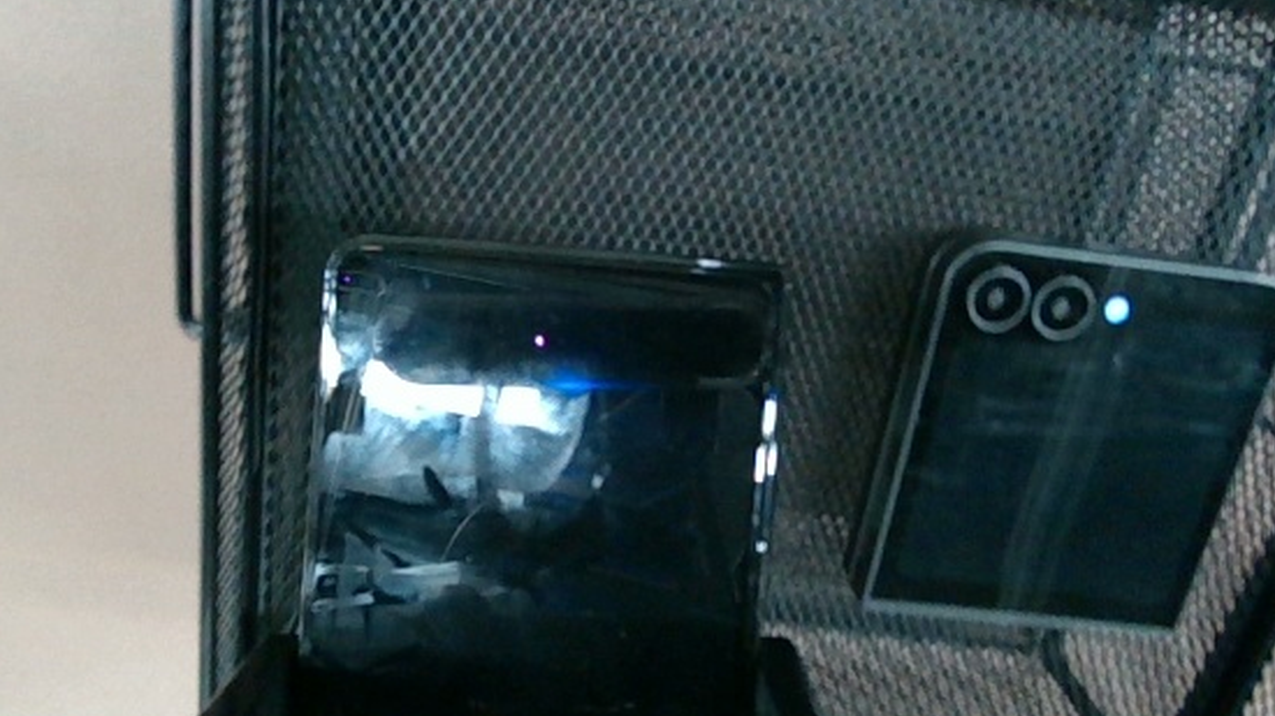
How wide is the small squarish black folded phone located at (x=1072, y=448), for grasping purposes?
Approx. 7.3 cm
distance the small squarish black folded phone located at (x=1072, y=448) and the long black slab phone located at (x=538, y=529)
Approx. 11.4 cm
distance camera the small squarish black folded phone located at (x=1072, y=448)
Approx. 18.1 cm
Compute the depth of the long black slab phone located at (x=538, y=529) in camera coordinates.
Approx. 13.9 cm
